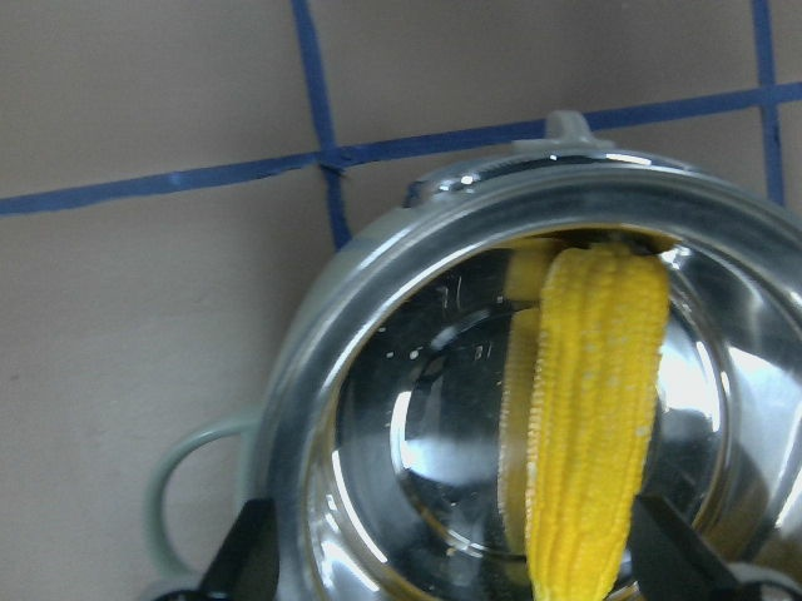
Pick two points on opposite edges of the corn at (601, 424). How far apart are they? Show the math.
True span ≈ 4.5 cm
Edge pixels: (529, 417), (651, 429)
Apparent span = √((651 − 529)² + (429 − 417)²) = 123 px
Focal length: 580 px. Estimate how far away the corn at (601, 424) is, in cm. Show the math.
Depth = focal length × true span ÷ apparent span = 580 × 4.5 ÷ 123 = 21.2 cm
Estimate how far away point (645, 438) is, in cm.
21.9
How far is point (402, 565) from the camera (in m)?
0.26
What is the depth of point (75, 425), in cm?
30.8
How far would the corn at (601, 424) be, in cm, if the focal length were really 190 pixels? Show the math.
Depth = focal length × true span ÷ apparent span = 190 × 4.5 ÷ 123 = 7.0 cm
